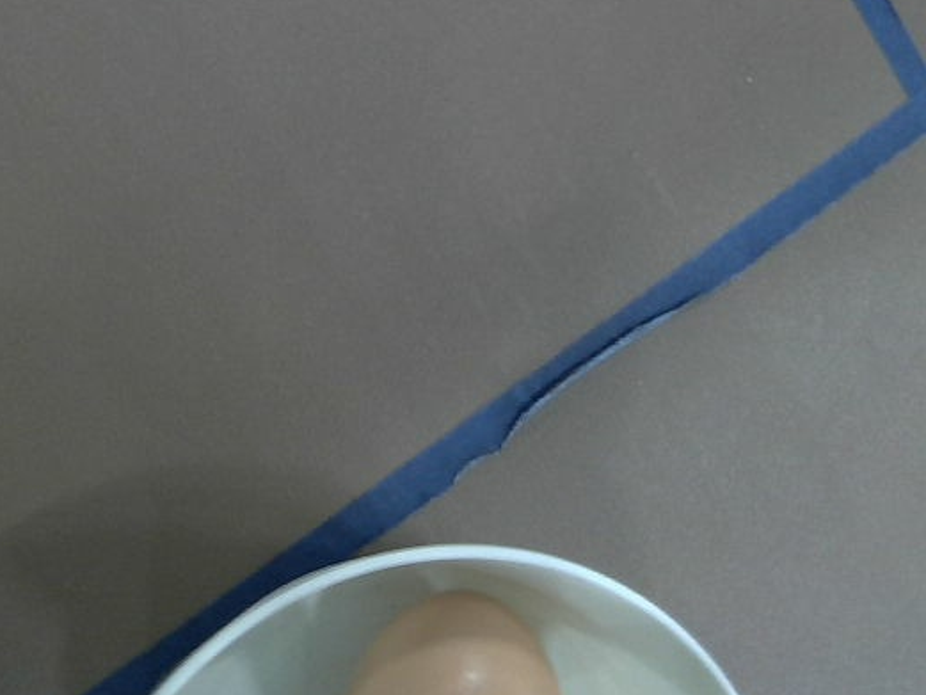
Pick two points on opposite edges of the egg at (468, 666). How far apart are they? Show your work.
Actual size ≈ 3.8 cm
Opposite edges: (361, 666), (553, 666)
Size in pixels = 553 − 361 = 192 px
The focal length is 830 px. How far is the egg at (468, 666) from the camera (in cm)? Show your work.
Distance = focal length × actual size / size in pixels = 830 × 3.8 / 192 = 16.4 cm
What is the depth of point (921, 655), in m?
0.20
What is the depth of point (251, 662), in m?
0.16
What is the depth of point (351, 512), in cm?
17.4
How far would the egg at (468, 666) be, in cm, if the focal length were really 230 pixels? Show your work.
Distance = focal length × actual size / size in pixels = 230 × 3.8 / 192 = 4.6 cm
